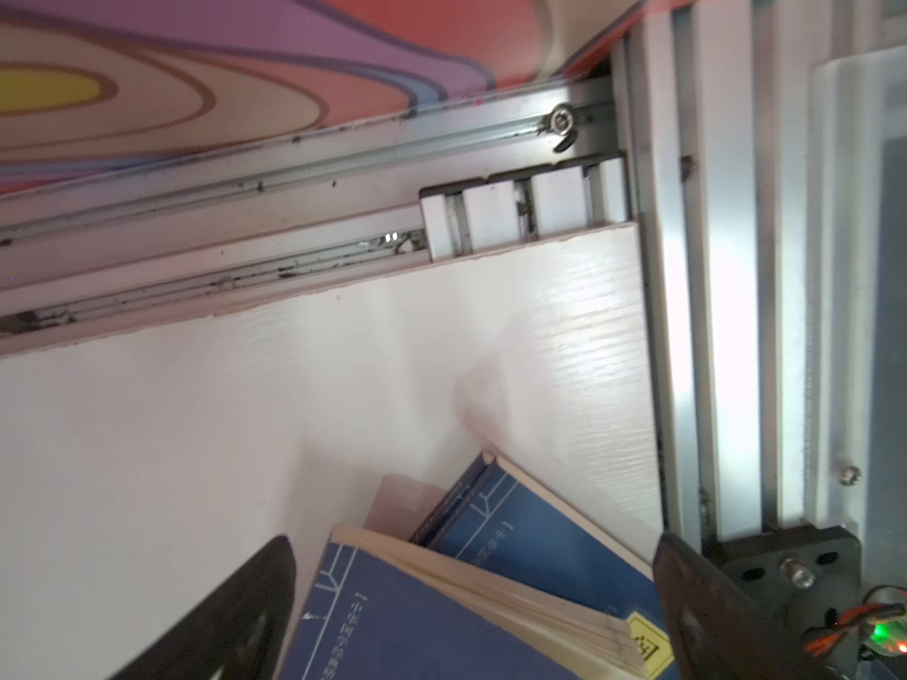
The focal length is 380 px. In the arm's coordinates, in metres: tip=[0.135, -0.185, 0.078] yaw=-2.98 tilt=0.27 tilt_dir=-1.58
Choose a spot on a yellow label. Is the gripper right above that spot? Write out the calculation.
Yellow label: pixel (656, 650)
Going straight down, the gripper lands at: (472, 427)
Offset right in the image ≈ 0.082 m
Offset up in the image ≈ -0.091 m
Image right, in the arm's axes = (cos(yaw), sin(yaw)) = (cos(-2.98), sin(-2.98)) = (-0.987, -0.161)
Image up, in the arm's axes = (-sin(yaw), cos(yaw)) = (0.161, -0.987)
Move = offset right * image right + offset up * image up = 0.082 * (-0.987, -0.161) + (-0.091) * (0.161, -0.987) = (-0.096, 0.077) m
Target = tip + move = (0.135, -0.185) + (-0.096, 0.077) = (0.039, -0.108) m
Length of the move = sqrt((-0.096)^2 + 0.077^2) = 0.123 m
Lined up (within 0.02 m)? 0.123 >= 0.02, so no
